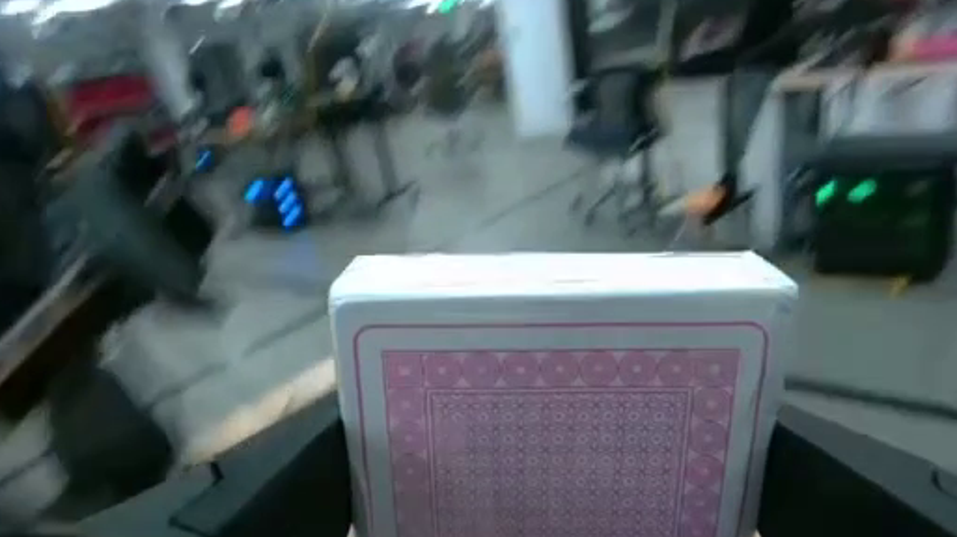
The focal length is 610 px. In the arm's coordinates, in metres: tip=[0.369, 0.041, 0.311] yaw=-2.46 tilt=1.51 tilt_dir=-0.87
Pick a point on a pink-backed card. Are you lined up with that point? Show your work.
Pink-backed card: pixel (558, 388)
Going straight down, the gripper lands at: (552, 414)
Error right in the image: about 0.002 m
Error up in the image: about -0.015 m (measured parallel to the ground, though from here the point appears above the landing spot)
Image right, in the arm's axes = (cos(yaw), sin(yaw)) = (cos(-2.46), sin(-2.46)) = (-0.777, -0.630)
Image up, in the arm's axes = (-sin(yaw), cos(yaw)) = (0.630, -0.777)
Move = error right * image right + error up * image up = 0.002 * (-0.777, -0.630) + (-0.015) * (0.630, -0.777) = (-0.011, 0.010) m
Target = tip + move = (0.369, 0.041) + (-0.011, 0.010) = (0.358, 0.051) m
Distance to move = sqrt((-0.011)^2 + 0.010^2) = 0.015 m
Lined up (within 0.02 m)? 0.015 < 0.02, so yes
